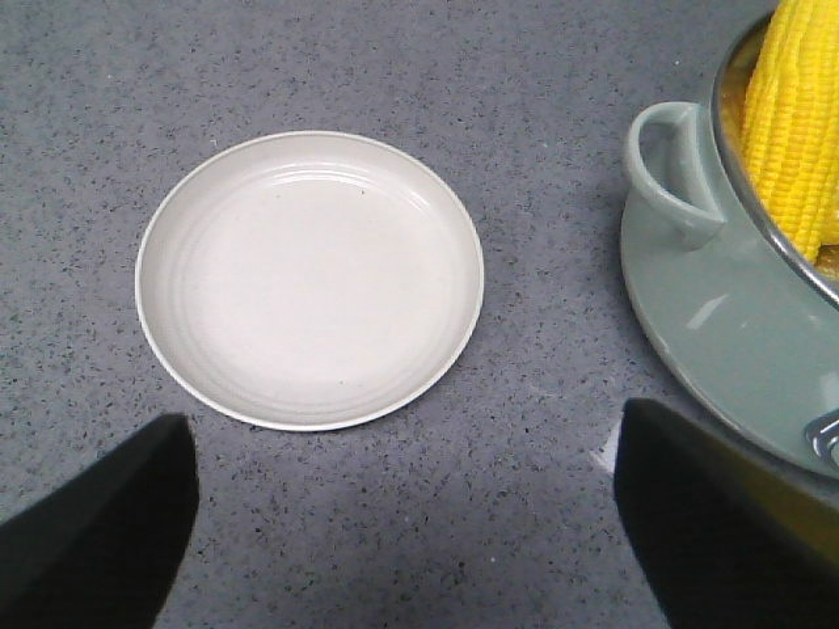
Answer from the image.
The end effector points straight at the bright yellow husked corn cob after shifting 182 mm to the right and 36 mm up.
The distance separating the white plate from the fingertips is 274 mm.
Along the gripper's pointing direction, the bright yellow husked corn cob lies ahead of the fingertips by 210 mm.
